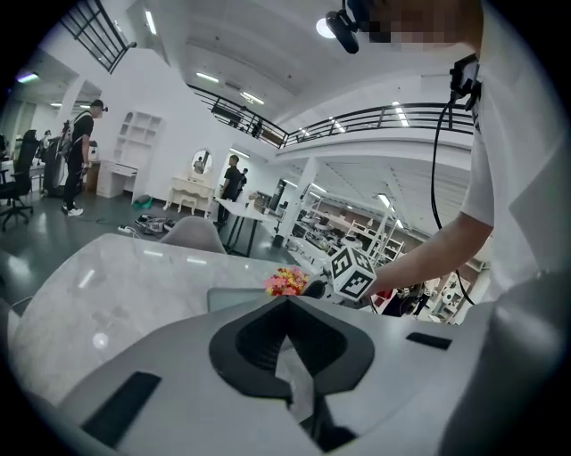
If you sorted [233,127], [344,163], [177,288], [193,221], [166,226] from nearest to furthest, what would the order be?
[177,288] → [193,221] → [166,226] → [344,163] → [233,127]

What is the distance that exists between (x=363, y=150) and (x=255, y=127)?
449.8cm

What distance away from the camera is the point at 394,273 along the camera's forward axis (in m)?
0.245

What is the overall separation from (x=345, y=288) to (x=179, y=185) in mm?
3437

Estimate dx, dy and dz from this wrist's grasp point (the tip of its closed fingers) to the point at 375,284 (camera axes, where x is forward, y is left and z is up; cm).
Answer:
(15.1, -19.3, -7.1)

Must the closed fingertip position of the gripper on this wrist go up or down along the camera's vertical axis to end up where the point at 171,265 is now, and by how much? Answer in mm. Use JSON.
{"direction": "down", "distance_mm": 85}

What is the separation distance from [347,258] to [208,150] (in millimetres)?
3723

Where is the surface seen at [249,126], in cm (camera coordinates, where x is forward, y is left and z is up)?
(432.7, 140.9, 393.6)

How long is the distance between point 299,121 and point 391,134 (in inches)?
222.02

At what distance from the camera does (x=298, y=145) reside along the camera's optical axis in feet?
11.851

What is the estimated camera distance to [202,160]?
8.928ft

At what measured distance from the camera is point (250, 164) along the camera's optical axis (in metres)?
5.446

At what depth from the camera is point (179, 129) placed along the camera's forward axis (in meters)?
2.140

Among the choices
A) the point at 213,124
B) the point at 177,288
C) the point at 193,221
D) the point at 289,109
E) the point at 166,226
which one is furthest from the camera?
the point at 289,109

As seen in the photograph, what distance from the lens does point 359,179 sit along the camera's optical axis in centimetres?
372.4

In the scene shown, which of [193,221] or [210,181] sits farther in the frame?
[210,181]

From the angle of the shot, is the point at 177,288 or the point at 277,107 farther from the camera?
the point at 277,107

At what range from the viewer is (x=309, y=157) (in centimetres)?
320.8

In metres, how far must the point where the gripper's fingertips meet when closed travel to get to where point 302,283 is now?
0.282

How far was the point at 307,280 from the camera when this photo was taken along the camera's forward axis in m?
0.387

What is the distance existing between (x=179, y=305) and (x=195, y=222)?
2.163 feet

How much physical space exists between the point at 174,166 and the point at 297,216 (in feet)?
10.550

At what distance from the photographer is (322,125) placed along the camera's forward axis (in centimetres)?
487.0

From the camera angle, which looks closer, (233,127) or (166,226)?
(166,226)

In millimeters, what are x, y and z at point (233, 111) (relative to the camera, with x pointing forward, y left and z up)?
(3943, 2003, 4475)

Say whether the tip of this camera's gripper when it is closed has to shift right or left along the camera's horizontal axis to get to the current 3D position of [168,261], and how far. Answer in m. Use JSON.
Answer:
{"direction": "left", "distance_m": 0.468}

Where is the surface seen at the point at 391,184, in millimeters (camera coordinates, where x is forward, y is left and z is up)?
(2565, -2413, 1035)
